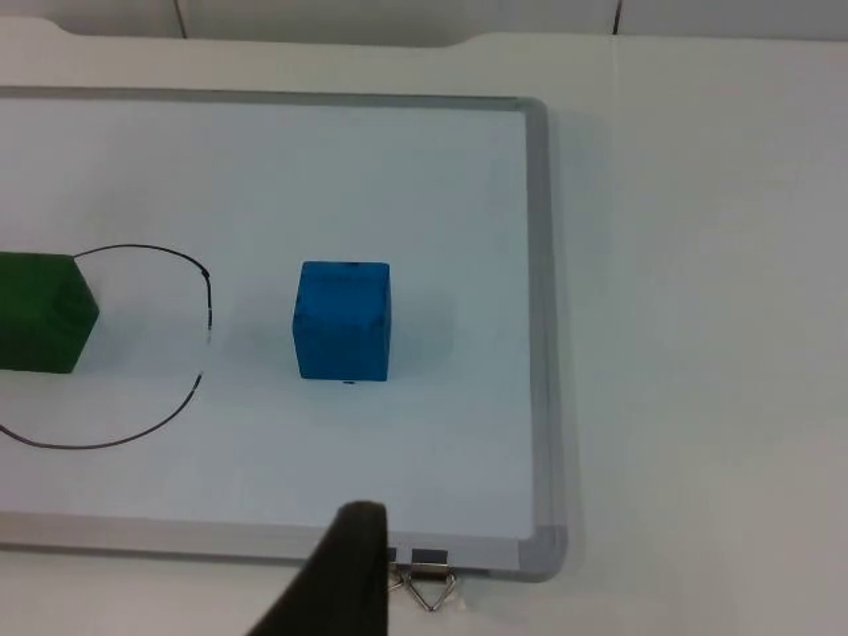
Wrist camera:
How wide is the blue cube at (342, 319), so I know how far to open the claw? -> 5.1 centimeters
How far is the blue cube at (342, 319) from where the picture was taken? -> 42.6 centimeters
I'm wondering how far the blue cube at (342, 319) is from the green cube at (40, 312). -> 16.7 centimeters
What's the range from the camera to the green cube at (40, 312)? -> 44.5 centimeters
